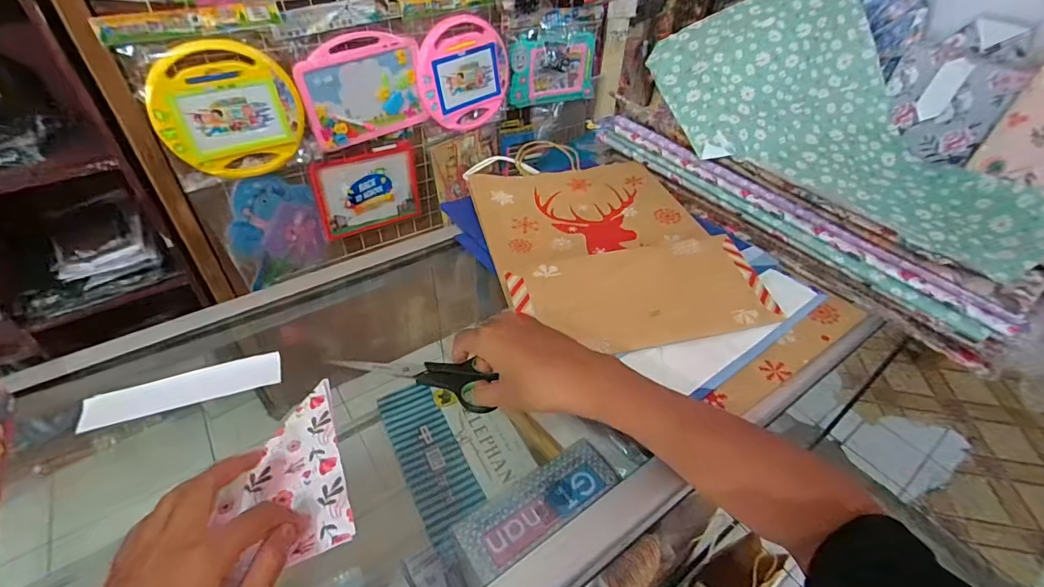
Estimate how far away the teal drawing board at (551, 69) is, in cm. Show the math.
Endpoints: (510, 68), (593, 68)
Physical size ≈ 24.8 cm
Size in the image = 593 − 510 = 83 px
Focal length ≈ 460 px
Distance from the camera = focal length × physical size ÷ size in the image = 460 × 24.8 ÷ 83 = 137.4 cm
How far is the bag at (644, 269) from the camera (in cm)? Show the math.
Endpoints: (468, 176), (781, 317)
Physical size ≈ 39.5 cm
Size in the image = √((781 − 468)² + (317 − 176)²) = 343 px
Distance from the camera = focal length × physical size ÷ size in the image = 460 × 39.5 ÷ 343 = 53.0 cm
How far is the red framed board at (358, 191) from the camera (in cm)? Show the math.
Endpoints: (317, 204), (417, 178)
Physical size ≈ 29.2 cm
Size in the image = √((417 − 317)² + (204 − 178)²) = 103 px
Distance from the camera = focal length × physical size ÷ size in the image = 460 × 29.2 ÷ 103 = 130.4 cm
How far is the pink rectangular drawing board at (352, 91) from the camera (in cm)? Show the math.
Endpoints: (295, 82), (418, 45)
Physical size ≈ 31.1 cm
Size in the image = √((418 − 295)² + (82 − 45)²) = 128 px
Distance from the camera = focal length × physical size ÷ size in the image = 460 × 31.1 ÷ 128 = 111.8 cm
